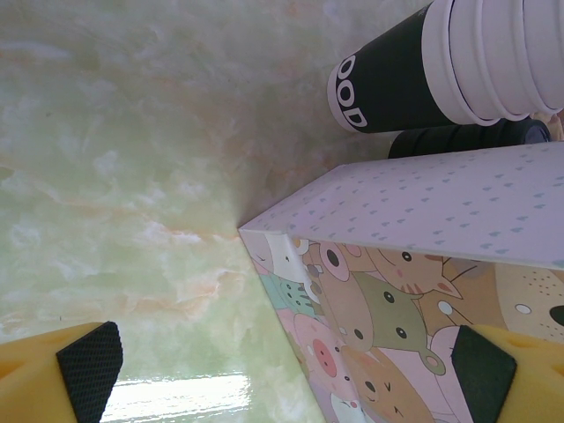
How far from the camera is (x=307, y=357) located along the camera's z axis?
0.253m

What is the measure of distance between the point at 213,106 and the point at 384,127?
0.130 meters

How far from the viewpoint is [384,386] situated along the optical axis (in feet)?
0.629

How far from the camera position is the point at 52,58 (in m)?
0.175

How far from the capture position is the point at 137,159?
200 millimetres

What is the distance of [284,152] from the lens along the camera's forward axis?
260mm

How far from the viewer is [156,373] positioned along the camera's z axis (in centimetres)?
20.6

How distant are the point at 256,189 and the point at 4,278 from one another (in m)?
0.149

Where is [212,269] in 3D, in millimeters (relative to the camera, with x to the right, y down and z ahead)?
(-45, 38, 227)

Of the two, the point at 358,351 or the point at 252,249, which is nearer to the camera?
the point at 358,351

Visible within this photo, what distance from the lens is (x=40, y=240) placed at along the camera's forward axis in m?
0.173

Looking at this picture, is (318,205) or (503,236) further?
(318,205)

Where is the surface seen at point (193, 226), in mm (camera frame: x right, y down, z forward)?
(-56, 10, 219)

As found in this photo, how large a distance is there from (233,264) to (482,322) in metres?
0.154

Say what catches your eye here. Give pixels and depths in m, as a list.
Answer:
- bag (388, 300): 0.155 m

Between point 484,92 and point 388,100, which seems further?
point 388,100

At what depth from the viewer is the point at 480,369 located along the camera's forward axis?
0.082 m

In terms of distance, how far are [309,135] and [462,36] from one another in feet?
0.401
